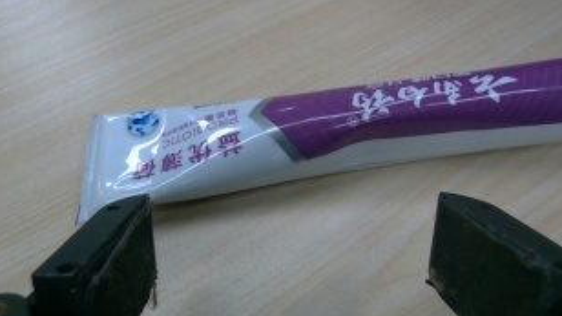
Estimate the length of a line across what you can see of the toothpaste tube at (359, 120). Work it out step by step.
Physical span ≈ 2.9 cm
Opposite edges: (354, 87), (368, 166)
Apparent span = √((368 - 354)² + (166 - 87)²) = 80 px
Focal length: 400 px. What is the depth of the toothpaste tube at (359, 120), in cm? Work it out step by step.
Distance = focal length × physical span / apparent span = 400 × 2.9 / 80 = 14.5 cm
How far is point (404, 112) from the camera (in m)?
0.129
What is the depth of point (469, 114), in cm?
13.0
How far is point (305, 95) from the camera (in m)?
0.138
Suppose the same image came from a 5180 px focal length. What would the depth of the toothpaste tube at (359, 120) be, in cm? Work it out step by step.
Distance = focal length × physical span / apparent span = 5180 × 2.9 / 80 = 187.8 cm
